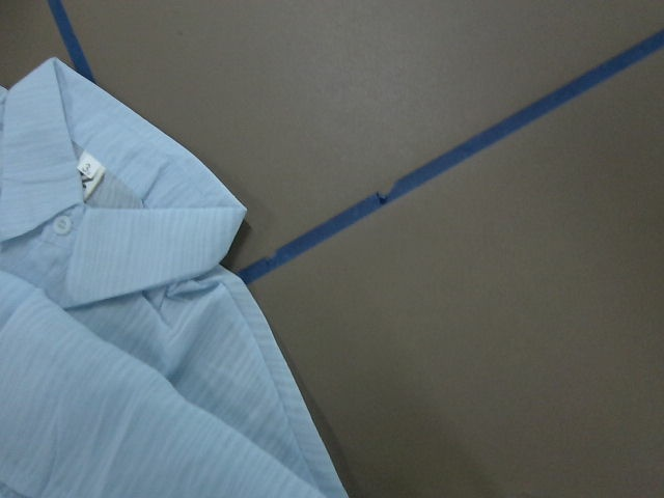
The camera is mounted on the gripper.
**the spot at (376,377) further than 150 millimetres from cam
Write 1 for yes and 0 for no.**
1

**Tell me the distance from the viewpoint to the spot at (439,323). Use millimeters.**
248 millimetres.

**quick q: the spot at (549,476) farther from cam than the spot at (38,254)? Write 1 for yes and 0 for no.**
0

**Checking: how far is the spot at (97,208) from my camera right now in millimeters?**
304 millimetres.

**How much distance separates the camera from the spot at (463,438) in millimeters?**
229 millimetres.

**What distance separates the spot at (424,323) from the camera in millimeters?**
249 millimetres.

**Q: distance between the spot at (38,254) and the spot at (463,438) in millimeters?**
271 millimetres.

